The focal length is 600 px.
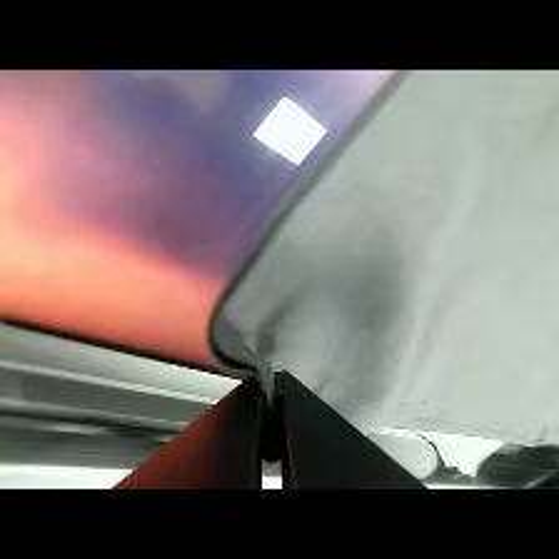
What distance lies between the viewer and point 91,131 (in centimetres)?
12.0

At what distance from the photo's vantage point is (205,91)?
12.5 centimetres

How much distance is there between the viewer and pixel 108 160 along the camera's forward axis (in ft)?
0.413

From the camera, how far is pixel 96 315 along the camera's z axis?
0.155m

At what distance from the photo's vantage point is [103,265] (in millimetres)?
145

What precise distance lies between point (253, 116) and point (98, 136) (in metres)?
0.035

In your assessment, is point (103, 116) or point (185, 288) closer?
point (103, 116)

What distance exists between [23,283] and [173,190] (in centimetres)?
4.0

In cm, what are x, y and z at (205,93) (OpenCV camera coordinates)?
(-1.1, -4.1, 12.5)

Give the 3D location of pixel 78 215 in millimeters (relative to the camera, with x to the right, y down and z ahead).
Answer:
(-40, -16, 132)

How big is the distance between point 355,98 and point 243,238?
4.5 cm

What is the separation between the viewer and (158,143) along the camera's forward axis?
129 mm

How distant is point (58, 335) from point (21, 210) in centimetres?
4.1

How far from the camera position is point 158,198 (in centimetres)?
13.9

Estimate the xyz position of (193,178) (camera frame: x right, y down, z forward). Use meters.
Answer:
(-0.016, -0.026, 0.139)

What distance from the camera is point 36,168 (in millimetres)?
120

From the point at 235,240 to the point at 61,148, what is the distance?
0.178ft

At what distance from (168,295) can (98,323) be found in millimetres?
20

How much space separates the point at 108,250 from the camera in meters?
0.142
